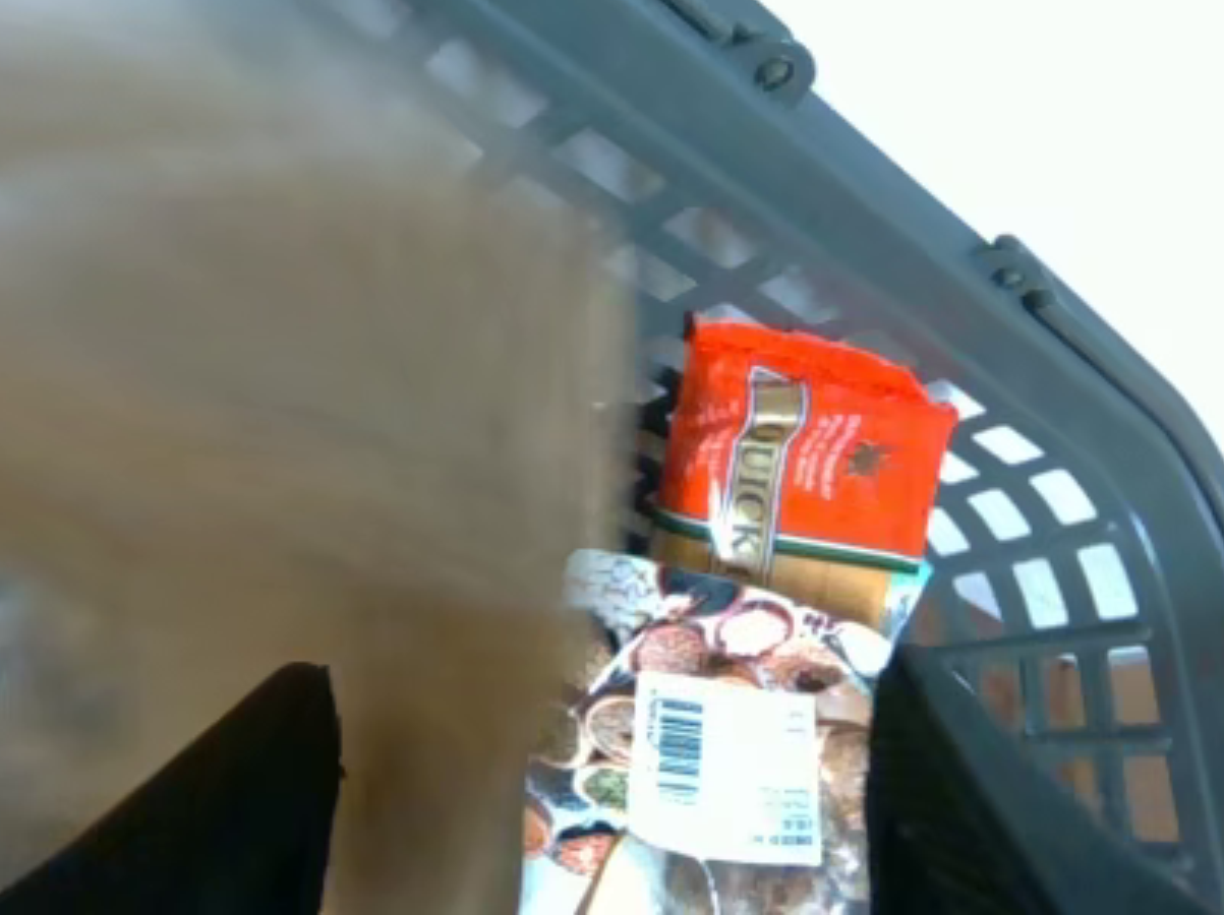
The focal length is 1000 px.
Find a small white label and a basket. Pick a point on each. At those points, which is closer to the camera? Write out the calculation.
Small white label: pixel (724, 794), depth ~ 24.0 cm
Basket: pixel (615, 74), depth ~ 21.4 cm
Depths: 21.4 < 24.0
Closer to the camera: basket
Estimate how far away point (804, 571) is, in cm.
27.0
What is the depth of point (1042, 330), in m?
0.283
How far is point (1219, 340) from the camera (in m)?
0.442
